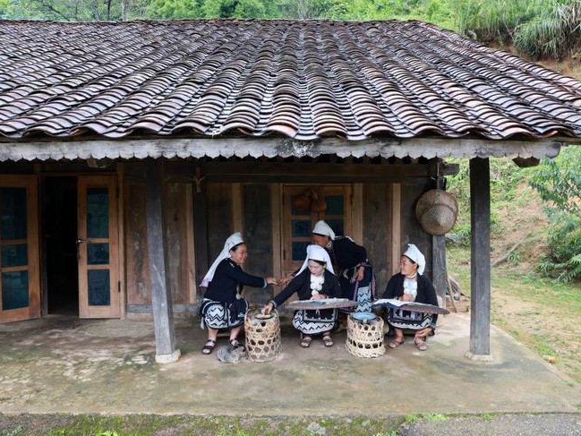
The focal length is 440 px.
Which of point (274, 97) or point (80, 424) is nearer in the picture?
point (80, 424)

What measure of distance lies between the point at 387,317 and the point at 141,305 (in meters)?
3.42

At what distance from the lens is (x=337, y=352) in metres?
4.90

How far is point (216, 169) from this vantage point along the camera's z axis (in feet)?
20.1

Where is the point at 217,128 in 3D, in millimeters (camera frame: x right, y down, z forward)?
(-592, -725, 3565)

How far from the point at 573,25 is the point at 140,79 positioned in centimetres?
1597

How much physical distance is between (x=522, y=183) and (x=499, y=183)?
70cm

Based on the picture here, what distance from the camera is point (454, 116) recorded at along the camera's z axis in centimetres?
373

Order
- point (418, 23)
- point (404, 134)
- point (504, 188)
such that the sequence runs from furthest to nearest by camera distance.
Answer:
point (504, 188) > point (418, 23) > point (404, 134)

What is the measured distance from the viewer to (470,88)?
4.69 m

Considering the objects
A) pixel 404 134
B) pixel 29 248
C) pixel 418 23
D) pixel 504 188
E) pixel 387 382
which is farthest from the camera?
pixel 504 188

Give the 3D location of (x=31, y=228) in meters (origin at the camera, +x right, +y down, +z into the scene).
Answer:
(-3.61, 0.15, 6.22)

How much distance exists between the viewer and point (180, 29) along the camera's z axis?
8.13 m

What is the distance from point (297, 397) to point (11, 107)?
12.0 ft

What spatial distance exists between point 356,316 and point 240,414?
179cm

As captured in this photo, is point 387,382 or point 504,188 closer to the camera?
point 387,382

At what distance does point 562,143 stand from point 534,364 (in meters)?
2.38

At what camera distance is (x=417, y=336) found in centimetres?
512

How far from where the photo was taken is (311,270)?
16.7 ft

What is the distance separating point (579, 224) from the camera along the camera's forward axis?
954 centimetres

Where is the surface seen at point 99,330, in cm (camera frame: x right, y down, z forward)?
(-247, 146, 575)

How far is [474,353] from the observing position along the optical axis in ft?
15.3

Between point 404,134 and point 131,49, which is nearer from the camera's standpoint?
point 404,134
